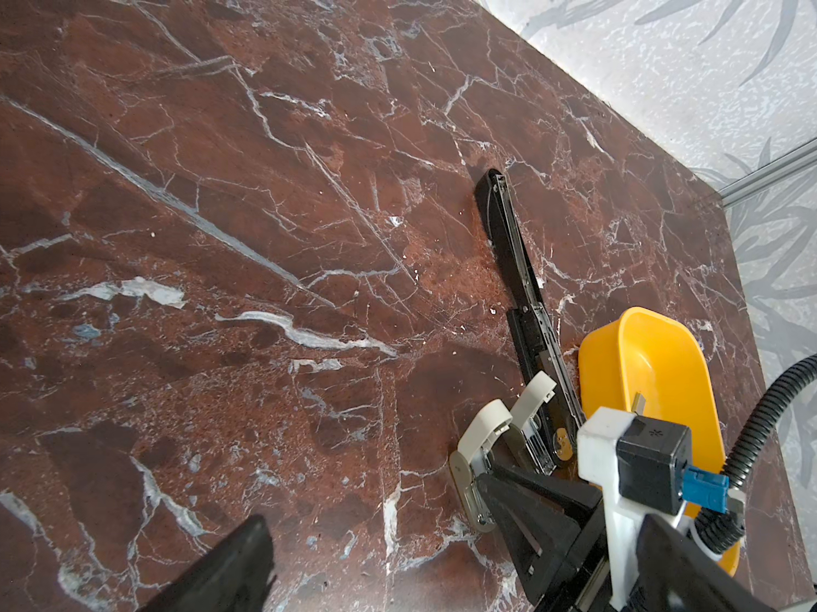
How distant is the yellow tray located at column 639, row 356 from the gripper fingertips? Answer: 45.0 cm
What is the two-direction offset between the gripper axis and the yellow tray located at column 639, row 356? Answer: right 24.4 cm, down 15.8 cm
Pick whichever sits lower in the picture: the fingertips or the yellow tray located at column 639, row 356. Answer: the fingertips
